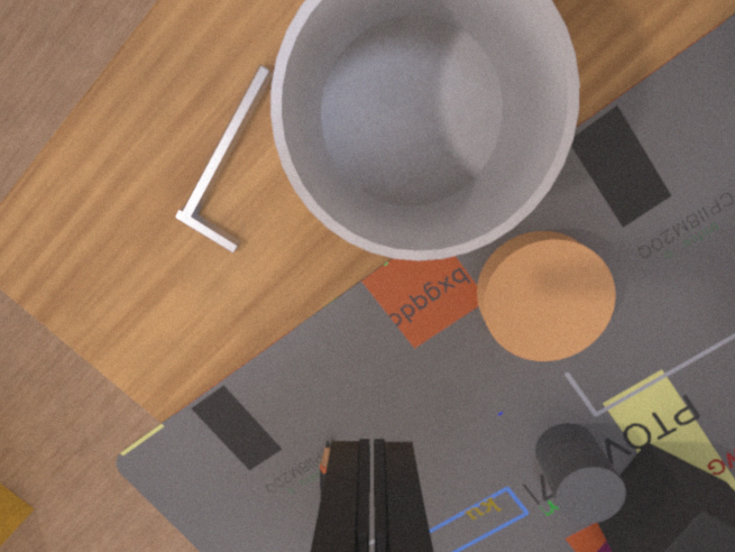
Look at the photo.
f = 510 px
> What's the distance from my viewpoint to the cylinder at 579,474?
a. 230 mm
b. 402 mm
a
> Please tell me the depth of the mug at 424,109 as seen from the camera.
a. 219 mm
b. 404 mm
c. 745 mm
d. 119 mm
a
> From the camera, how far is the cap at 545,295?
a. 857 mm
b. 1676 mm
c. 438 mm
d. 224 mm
d
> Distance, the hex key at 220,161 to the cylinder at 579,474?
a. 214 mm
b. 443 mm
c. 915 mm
a
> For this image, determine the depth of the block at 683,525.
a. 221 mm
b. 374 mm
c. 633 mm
a
